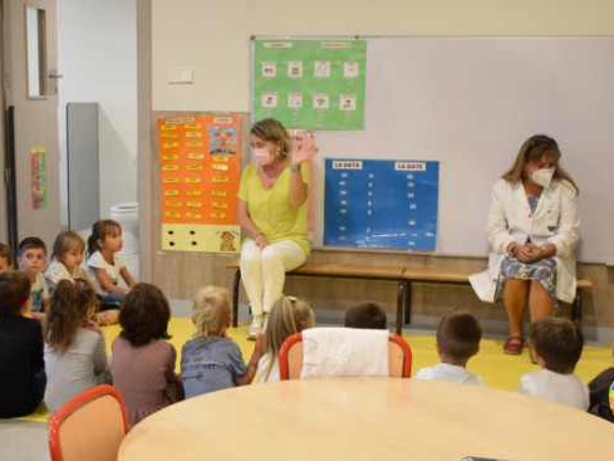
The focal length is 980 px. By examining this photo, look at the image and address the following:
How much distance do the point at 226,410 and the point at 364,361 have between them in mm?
591

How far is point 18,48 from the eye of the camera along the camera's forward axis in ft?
21.4

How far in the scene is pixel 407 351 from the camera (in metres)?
3.13

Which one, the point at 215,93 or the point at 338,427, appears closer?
the point at 338,427

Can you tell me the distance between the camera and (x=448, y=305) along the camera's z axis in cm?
610

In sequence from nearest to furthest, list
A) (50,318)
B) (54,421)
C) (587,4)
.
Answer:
(54,421)
(50,318)
(587,4)

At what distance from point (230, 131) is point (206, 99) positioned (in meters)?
0.26

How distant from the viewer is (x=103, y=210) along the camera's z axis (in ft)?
30.4

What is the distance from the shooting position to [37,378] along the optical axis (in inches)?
172

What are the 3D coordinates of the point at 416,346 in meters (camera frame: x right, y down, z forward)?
(0.63, 0.67, 5.70)

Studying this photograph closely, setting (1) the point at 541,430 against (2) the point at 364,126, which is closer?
(1) the point at 541,430

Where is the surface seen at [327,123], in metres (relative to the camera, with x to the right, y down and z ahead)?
(0.12, -0.66, 6.03)

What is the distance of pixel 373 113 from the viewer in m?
5.97

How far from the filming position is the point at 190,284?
253 inches

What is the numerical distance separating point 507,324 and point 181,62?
2.62 m

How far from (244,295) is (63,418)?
4020 mm

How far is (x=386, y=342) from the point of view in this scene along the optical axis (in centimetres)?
309

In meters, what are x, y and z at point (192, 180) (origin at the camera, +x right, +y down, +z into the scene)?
(-0.74, -0.32, 6.28)

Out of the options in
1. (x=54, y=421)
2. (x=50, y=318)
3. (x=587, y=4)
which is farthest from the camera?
(x=587, y=4)

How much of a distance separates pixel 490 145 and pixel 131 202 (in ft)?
13.4

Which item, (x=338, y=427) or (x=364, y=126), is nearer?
(x=338, y=427)

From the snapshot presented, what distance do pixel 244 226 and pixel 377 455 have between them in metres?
3.79

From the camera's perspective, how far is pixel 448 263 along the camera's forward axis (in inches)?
238
